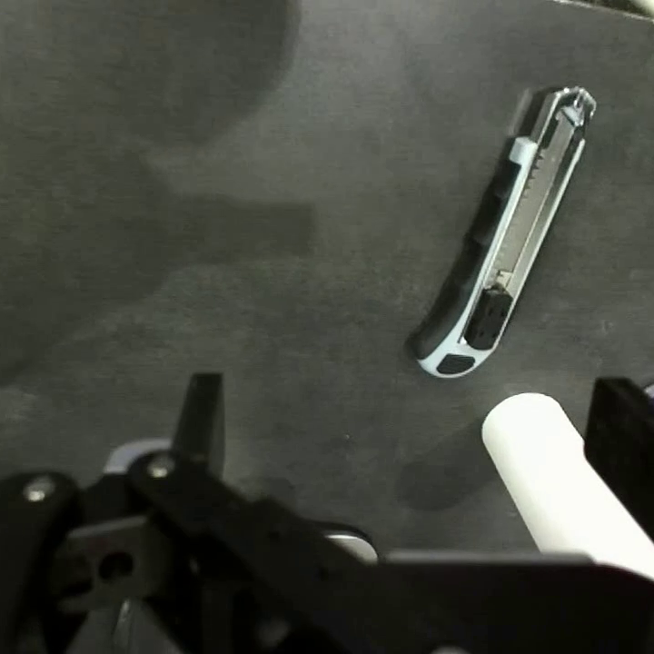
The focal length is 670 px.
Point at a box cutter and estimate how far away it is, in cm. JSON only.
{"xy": [455, 339], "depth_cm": 36.6}
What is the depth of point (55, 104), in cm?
30.3
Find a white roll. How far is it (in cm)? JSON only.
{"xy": [577, 519], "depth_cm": 33.4}
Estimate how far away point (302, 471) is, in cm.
42.8
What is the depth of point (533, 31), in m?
0.306
